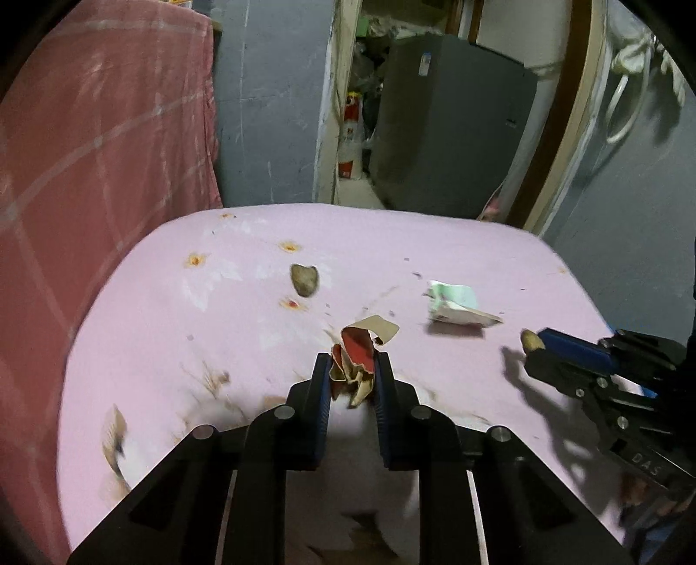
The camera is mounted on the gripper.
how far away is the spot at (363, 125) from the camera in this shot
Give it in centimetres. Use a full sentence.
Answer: The spot at (363, 125) sits 126.9 centimetres from the camera.
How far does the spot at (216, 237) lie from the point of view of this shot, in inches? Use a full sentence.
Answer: From where the picture was taken, the spot at (216, 237) is about 6.8 inches away.
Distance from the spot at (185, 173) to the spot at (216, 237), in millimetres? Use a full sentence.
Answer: The spot at (185, 173) lies at a distance from the spot at (216, 237) of about 212 millimetres.
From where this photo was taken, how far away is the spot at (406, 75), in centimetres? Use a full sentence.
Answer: The depth of the spot at (406, 75) is 80.2 centimetres.
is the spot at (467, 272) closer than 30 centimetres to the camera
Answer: yes
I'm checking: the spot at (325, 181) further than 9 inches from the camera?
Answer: yes
